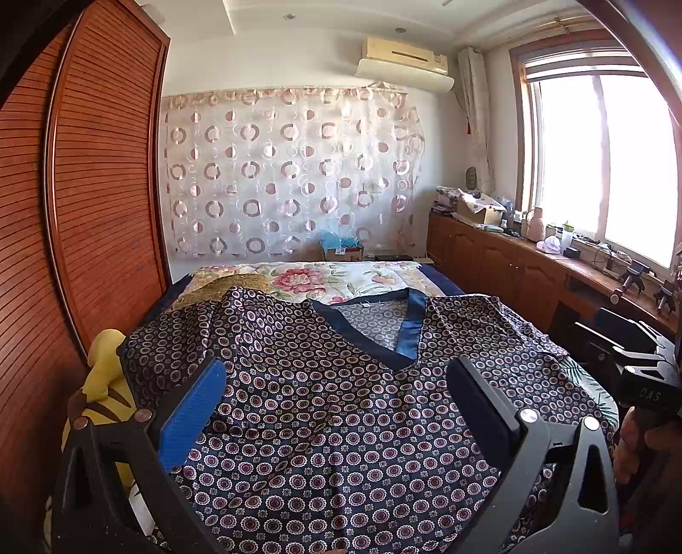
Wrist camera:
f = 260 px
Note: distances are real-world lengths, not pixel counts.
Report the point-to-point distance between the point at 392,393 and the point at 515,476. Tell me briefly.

Best guess: 0.28 m.

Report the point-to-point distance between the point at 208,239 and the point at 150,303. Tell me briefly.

Best guess: 1.13 m.

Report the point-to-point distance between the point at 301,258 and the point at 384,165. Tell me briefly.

Best guess: 1.06 m.

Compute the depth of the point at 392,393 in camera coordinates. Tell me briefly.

Around 0.30 m.

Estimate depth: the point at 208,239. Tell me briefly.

2.02 m from the camera.

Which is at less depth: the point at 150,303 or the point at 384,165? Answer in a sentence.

The nearer one is the point at 150,303.

